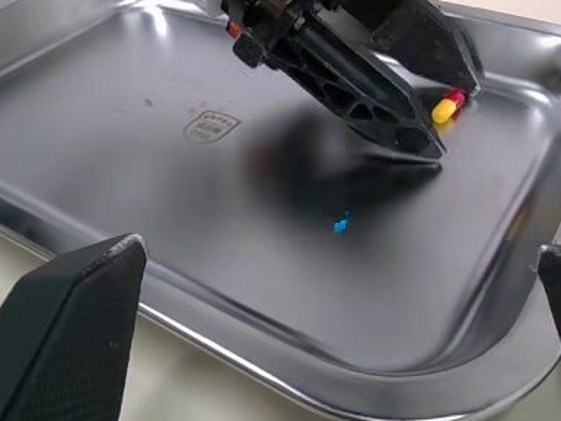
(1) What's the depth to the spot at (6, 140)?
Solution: approximately 25.3 centimetres
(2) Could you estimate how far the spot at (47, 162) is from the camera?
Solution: approximately 24.0 centimetres
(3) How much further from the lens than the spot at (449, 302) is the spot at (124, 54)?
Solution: approximately 13.4 centimetres
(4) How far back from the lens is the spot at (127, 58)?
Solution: approximately 30.5 centimetres
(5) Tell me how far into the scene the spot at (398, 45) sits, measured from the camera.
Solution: approximately 23.9 centimetres
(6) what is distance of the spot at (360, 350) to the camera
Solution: approximately 16.2 centimetres
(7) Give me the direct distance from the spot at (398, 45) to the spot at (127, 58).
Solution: approximately 14.7 centimetres
